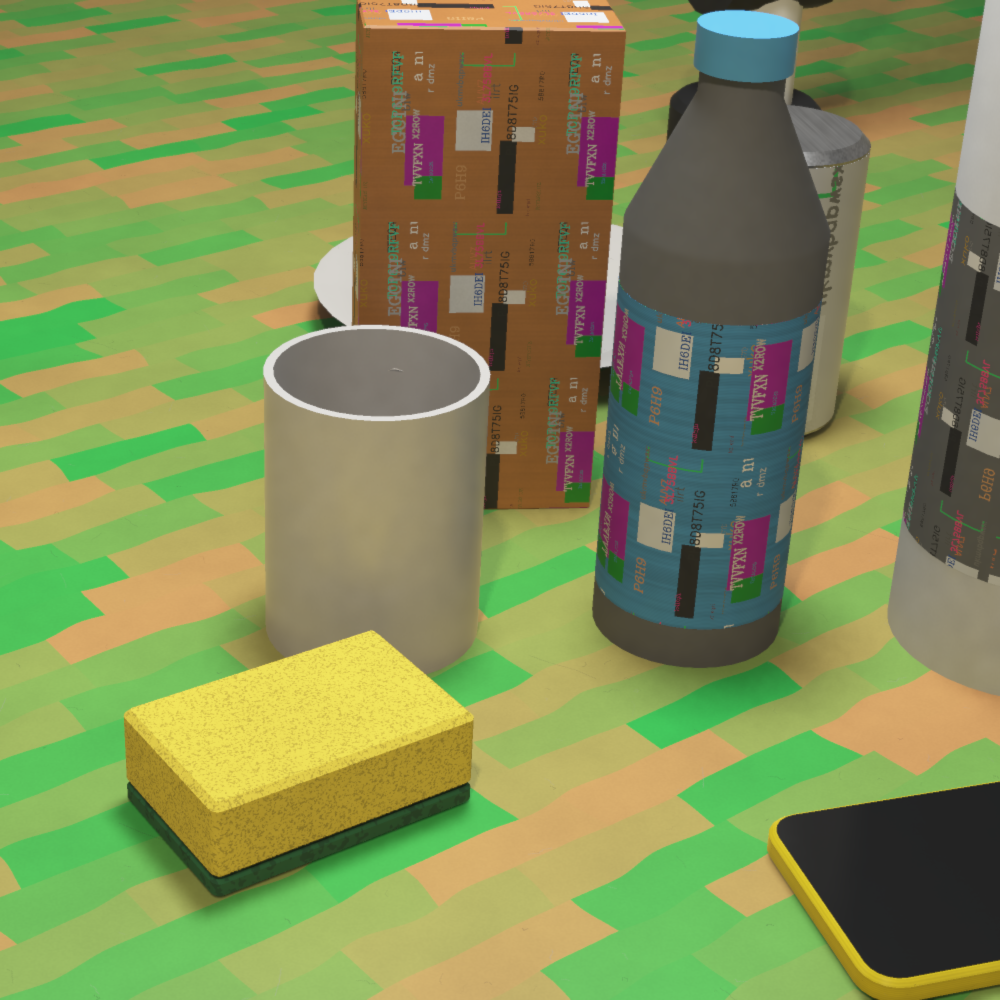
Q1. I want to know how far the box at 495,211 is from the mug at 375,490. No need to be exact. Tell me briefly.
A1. Estimated: 13 centimetres.

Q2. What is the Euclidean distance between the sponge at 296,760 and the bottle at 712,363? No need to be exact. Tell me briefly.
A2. 18 centimetres or so.

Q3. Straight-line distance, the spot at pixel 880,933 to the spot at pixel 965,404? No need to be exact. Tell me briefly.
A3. 18 centimetres

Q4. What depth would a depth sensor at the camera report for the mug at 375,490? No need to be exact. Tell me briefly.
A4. 63 centimetres.

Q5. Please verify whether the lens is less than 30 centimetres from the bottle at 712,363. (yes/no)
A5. No.

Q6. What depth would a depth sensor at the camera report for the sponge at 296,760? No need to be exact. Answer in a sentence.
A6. It's about 57 centimetres away.

